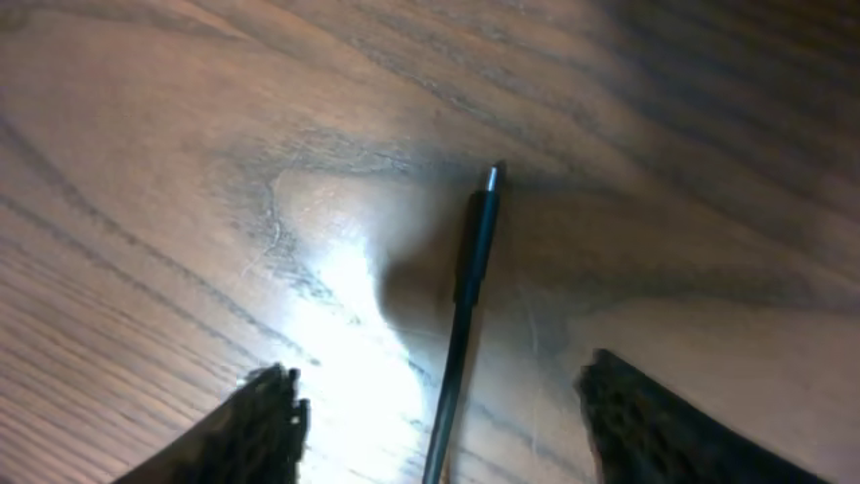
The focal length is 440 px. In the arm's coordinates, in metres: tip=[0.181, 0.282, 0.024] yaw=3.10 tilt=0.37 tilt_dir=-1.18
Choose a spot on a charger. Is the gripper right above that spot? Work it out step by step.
Charger: pixel (473, 242)
Going straight down, the gripper lands at: (444, 346)
Error right in the picture: about 0.009 m
Error up in the picture: about 0.031 m
Picture right, in the arm's axes = (cos(yaw), sin(yaw)) = (cos(3.10), sin(3.10)) = (-0.999, 0.042)
Picture up, in the arm's axes = (-sin(yaw), cos(yaw)) = (-0.042, -0.999)
Move = error right * picture right + error up * picture up = 0.009 * (-0.999, 0.042) + 0.031 * (-0.042, -0.999) = (-0.010, -0.031) m
Target = tip + move = (0.181, 0.282) + (-0.010, -0.031) = (0.171, 0.251) m
Length of the move = sqrt((-0.010)^2 + (-0.031)^2) = 0.033 m
Lined up (within 0.02 m)? 0.033 >= 0.02, so no
